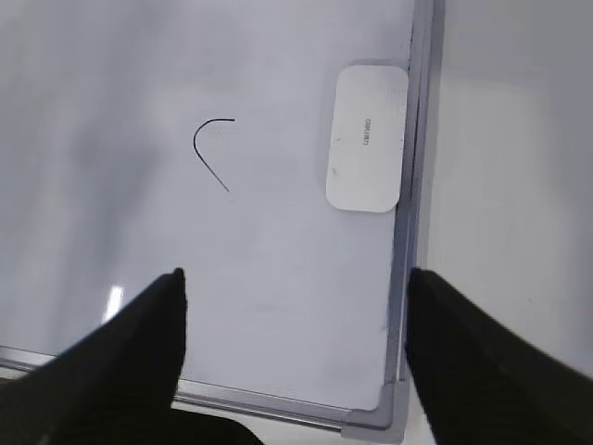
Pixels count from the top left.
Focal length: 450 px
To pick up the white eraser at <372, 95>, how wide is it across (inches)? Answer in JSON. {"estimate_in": 2.4}
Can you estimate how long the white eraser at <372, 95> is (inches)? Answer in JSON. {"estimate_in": 5.1}
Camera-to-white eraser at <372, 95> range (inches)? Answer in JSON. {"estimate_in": 15.4}
